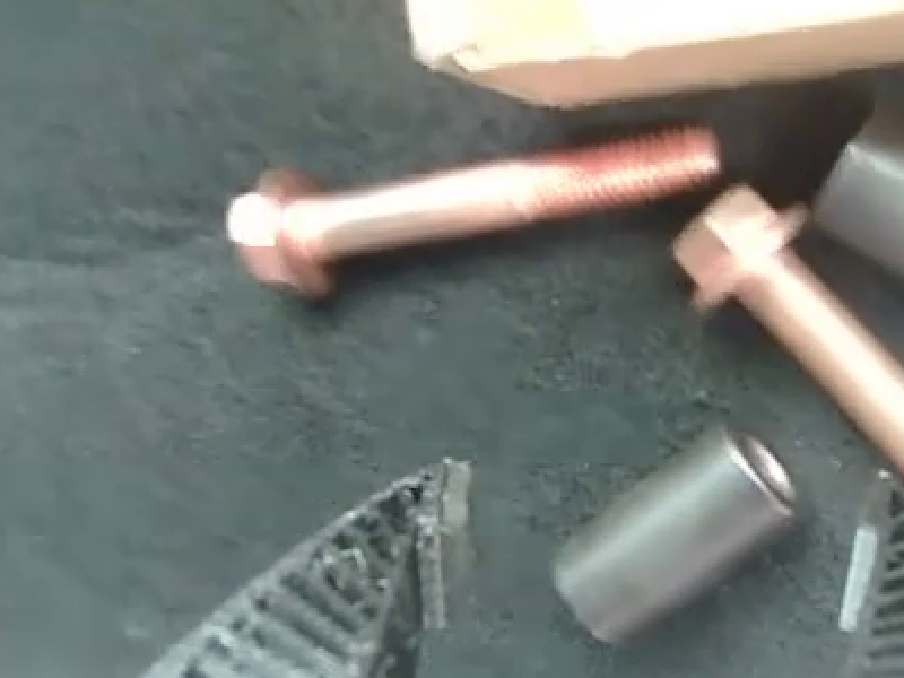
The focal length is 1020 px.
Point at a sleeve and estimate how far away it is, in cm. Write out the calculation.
Location: (694, 529)
Opposite edges: (637, 483), (711, 586)
Apparent span = sqrt((711 - 637)^2 + (586 - 483)^2) = 127 px
Physical span ≈ 1.7 cm
Depth = focal length * physical span / apparent span = 1020 * 1.7 / 127 = 13.7 cm
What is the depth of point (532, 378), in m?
0.18
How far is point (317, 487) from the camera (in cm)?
19.6
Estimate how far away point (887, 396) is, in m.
0.14
